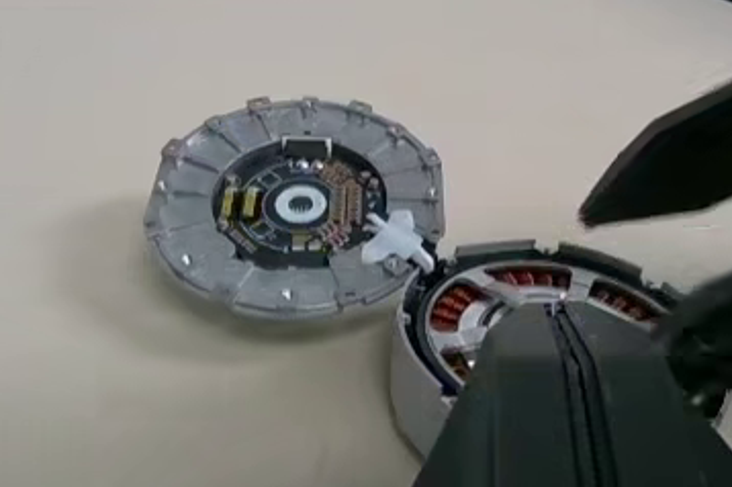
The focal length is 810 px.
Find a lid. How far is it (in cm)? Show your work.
Pixel: (293, 207)
Endpoints: (148, 208), (442, 208)
Apparent size = 442 - 148 = 294 px
Physical size ~ 8.6 cm
Distance = focal length * physical size / apparent size = 810 * 8.6 / 294 = 23.7 cm
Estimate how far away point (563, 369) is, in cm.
7.7
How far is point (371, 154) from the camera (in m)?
0.259
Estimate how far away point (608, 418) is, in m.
0.070
